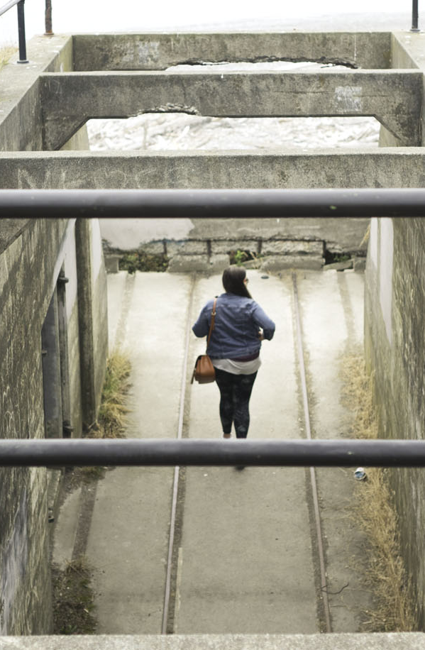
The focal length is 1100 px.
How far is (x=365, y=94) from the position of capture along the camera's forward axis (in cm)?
713

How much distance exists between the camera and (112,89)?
7184mm

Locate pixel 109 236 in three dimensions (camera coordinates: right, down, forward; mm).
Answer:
(-1352, -1161, 14446)

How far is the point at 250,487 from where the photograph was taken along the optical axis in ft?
31.2

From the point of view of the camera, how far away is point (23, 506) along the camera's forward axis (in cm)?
674

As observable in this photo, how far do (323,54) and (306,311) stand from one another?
466 cm

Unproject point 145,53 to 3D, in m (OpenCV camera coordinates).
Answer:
(-0.56, -2.24, 8.99)

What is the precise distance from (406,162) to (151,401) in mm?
6289

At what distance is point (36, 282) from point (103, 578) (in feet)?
7.91

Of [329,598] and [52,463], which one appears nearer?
[52,463]

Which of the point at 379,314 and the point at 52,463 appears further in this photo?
the point at 379,314

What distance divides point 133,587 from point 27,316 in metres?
2.38

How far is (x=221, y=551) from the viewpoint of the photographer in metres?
8.52

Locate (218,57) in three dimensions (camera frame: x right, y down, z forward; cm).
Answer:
(5, -221, 898)

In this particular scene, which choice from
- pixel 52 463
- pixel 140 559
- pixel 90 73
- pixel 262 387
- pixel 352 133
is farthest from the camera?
pixel 352 133

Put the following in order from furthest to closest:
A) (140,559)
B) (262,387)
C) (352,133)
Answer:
(352,133), (262,387), (140,559)

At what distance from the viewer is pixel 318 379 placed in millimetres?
11264

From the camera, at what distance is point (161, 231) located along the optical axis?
1431 centimetres

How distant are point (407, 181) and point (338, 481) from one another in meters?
5.13

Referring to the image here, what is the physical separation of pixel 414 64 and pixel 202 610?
4.06 m

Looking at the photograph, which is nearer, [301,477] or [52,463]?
[52,463]

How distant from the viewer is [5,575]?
602 cm

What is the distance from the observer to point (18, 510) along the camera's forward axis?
6567 mm
